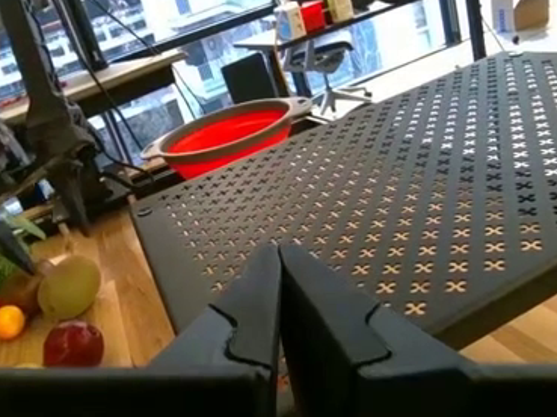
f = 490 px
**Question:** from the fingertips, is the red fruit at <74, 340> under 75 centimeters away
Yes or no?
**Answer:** Yes

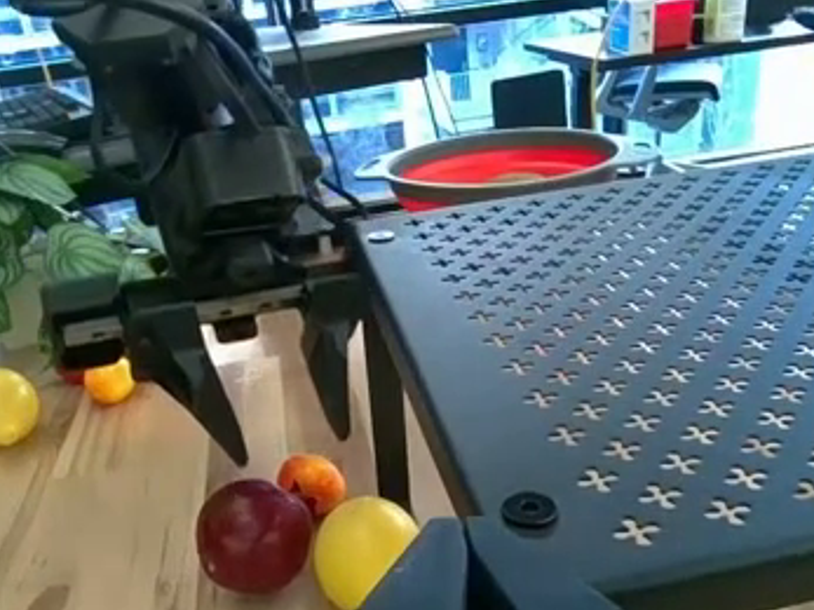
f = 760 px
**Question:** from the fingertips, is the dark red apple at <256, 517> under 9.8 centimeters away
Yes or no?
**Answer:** No

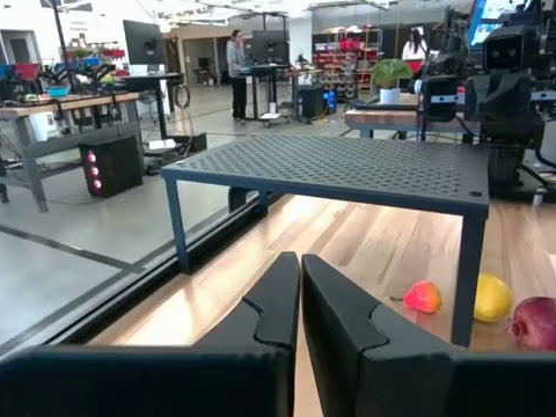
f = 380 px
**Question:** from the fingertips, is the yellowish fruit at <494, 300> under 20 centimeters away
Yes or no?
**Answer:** No

